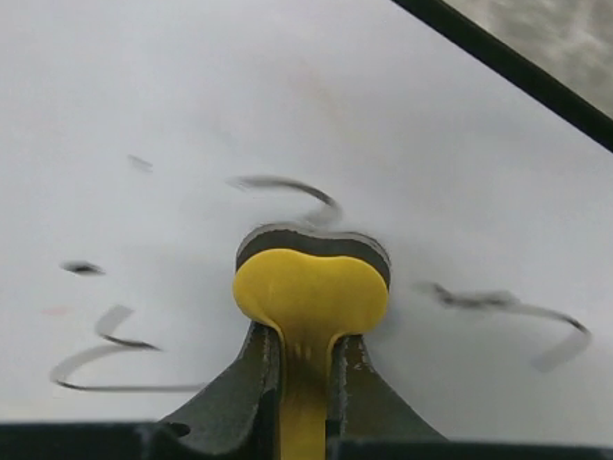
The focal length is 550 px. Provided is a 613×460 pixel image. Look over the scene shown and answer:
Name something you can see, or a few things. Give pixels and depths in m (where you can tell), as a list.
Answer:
- board (106, 85)
- yellow-black eraser (312, 281): 0.124 m

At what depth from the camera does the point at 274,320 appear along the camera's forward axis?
12.7 cm

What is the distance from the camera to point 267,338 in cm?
12.3

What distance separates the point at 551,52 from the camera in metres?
0.294

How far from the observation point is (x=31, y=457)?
2.8 cm

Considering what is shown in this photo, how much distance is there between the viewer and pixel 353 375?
103mm

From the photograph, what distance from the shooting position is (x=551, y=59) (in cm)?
29.3

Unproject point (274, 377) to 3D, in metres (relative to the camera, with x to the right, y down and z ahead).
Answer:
(-0.006, 0.028, 0.102)

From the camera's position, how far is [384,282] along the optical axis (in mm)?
123

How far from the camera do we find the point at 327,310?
0.412ft
